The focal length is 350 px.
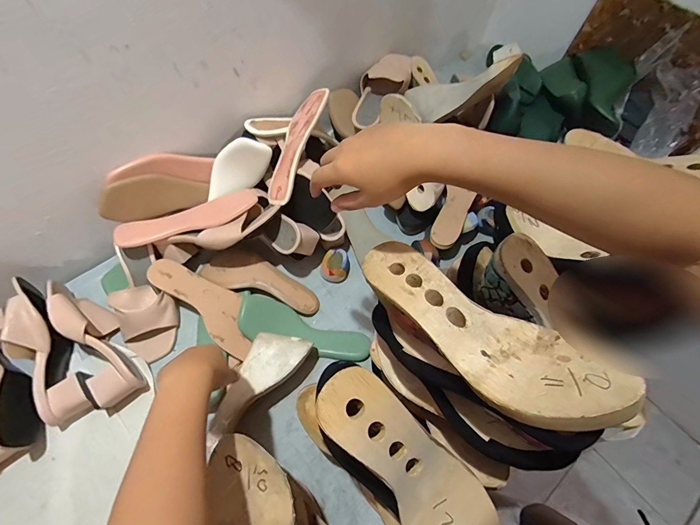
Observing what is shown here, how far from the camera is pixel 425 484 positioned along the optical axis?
0.319m

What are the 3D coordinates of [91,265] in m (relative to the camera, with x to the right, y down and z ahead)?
(-0.486, 0.005, 0.658)

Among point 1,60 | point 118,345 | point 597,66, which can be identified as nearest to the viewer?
point 1,60

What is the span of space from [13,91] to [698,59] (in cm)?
111.3

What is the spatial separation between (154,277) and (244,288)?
14.7cm

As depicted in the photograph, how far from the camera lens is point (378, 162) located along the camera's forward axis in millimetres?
290

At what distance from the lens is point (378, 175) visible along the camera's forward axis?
292mm

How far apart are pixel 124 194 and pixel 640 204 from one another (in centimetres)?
66.9

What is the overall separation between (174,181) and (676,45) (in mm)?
982

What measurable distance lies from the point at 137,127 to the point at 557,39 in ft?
3.298

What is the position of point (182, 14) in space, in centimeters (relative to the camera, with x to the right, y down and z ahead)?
(-22.2, -32.9, 46.5)

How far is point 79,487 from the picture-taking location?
1.678 feet

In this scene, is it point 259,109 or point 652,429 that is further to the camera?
point 652,429

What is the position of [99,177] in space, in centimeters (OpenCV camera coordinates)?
(-39.7, -13.4, 55.5)

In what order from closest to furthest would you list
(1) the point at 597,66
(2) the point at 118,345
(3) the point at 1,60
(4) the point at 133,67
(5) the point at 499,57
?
1. (3) the point at 1,60
2. (4) the point at 133,67
3. (2) the point at 118,345
4. (5) the point at 499,57
5. (1) the point at 597,66

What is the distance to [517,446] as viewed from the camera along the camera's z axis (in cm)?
35.0

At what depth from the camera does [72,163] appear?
1.699 ft

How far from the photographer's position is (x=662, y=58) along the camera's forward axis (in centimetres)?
69.9

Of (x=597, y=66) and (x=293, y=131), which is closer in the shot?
(x=293, y=131)

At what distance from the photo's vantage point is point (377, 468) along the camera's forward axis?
28.9 cm

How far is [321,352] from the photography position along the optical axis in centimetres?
60.3

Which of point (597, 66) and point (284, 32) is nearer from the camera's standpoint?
point (284, 32)
